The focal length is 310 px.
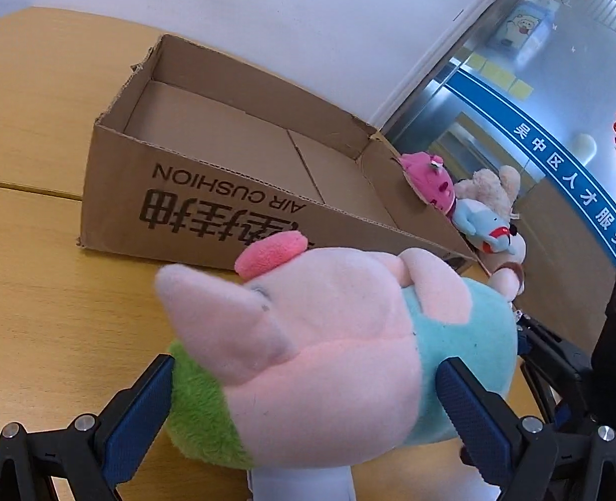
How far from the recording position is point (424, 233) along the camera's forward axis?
46.9 centimetres

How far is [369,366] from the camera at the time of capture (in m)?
0.095

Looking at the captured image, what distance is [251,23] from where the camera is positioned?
74.0 cm

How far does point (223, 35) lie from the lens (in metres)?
0.744

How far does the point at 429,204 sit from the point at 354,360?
1.407ft

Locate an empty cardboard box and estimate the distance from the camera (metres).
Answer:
[206, 200], 0.178 metres

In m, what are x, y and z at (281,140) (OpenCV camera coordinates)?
(-0.042, -0.177, 0.470)

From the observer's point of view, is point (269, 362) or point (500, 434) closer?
point (500, 434)

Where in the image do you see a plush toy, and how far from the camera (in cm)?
(336,330), 10.1 cm

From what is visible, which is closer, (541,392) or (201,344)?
(201,344)

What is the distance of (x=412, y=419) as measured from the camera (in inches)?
3.98

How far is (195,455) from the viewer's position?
9.6cm

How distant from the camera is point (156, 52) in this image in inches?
11.78

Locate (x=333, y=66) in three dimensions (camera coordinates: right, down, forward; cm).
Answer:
(8.9, -64.5, 93.6)

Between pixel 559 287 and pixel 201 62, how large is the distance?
987 millimetres

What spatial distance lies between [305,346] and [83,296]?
0.483 ft

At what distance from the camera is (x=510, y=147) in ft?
2.670

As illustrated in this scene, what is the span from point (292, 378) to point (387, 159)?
21.00 inches

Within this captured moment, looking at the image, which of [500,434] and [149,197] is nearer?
[500,434]
